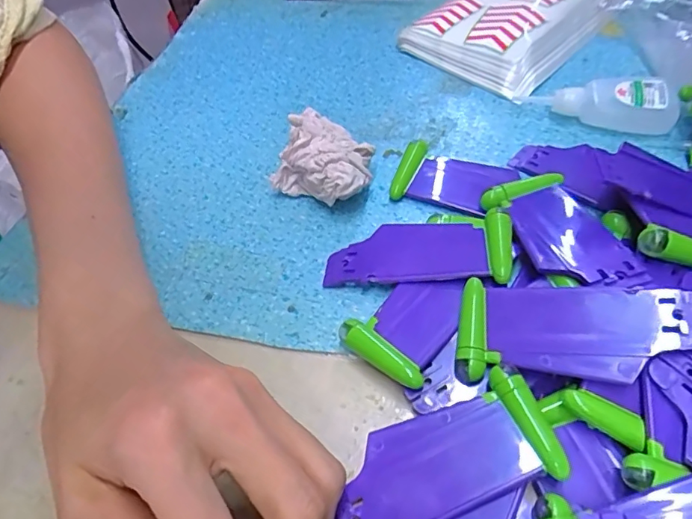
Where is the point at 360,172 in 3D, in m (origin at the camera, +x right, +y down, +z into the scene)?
(0.008, -0.046, 0.264)

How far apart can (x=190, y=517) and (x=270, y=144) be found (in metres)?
0.229

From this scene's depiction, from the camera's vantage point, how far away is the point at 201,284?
0.853 feet

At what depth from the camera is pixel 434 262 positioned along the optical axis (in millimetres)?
240

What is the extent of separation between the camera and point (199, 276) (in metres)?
0.263

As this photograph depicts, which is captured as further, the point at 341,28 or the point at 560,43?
the point at 341,28

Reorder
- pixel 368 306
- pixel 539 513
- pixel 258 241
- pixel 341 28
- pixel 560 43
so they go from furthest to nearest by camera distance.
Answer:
pixel 341 28 > pixel 560 43 > pixel 258 241 > pixel 368 306 > pixel 539 513

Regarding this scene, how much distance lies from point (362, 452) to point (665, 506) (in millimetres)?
107

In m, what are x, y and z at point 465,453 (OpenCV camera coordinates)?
(0.045, 0.073, 0.189)

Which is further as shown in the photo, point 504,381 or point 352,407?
point 352,407

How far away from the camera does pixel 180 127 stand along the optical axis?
337 millimetres

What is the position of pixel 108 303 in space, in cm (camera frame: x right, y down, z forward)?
(-9.9, 1.9, 20.9)

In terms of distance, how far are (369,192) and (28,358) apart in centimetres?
19.4

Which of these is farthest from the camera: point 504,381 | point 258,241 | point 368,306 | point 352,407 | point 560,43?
point 560,43

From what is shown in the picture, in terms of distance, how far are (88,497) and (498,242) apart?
0.190 metres

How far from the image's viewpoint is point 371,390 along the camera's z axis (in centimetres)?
22.0

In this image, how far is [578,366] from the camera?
0.630 feet

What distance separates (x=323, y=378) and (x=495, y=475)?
0.268 ft

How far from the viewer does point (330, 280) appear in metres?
0.252

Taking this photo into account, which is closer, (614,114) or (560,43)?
(614,114)

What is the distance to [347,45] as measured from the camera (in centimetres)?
37.5

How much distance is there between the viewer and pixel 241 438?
0.524 feet

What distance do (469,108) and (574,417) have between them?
0.205 m
